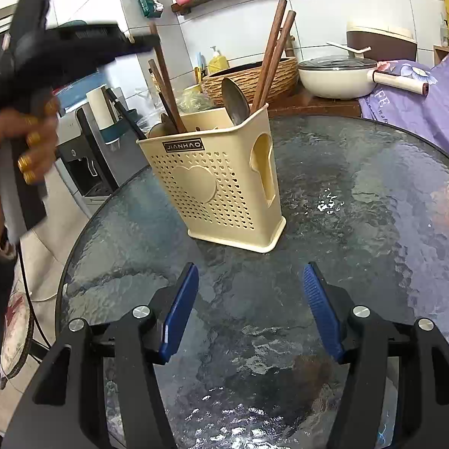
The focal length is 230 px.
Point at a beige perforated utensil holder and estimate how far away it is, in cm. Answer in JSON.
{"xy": [217, 173], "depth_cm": 21.6}
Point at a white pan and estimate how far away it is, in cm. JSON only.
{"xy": [339, 76], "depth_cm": 58.4}
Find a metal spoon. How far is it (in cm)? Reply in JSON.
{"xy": [236, 103], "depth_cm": 21.4}
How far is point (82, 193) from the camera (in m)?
0.96
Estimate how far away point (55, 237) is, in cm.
83.9
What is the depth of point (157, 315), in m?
0.08
